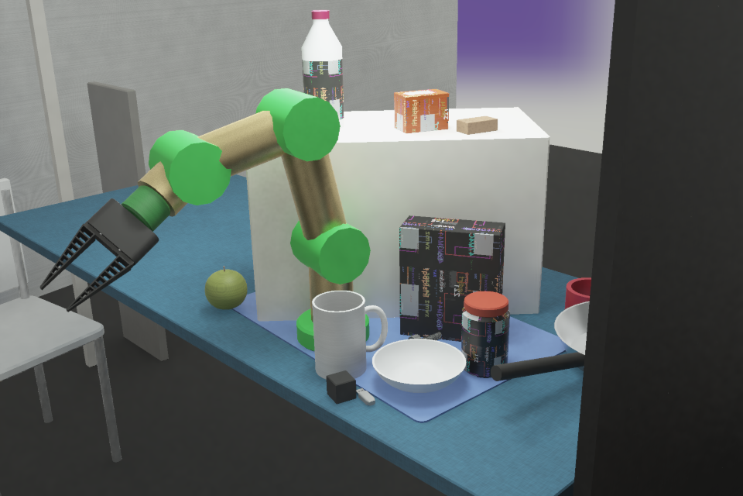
Query: Please report the distance between the lens and the bowl at 419,365. (in metres) Tell me briefly.
Result: About 1.22 m from the camera.
Query: Can you tell how far the bottle at 323,63 is from the camera, in metres? Tell me briefly.
Result: Estimated at 1.33 m.
Query: Pixel 244,264 is how far from the camera, in metres? Tell me briefly.
Result: Approximately 1.65 m.
Query: Is pixel 716,2 or is the box at 421,111 the farther one from the camera? Tell me briefly.
Result: I think the box at 421,111.
Query: Is pixel 159,103 at less than 8 m from the camera?
Result: Yes.
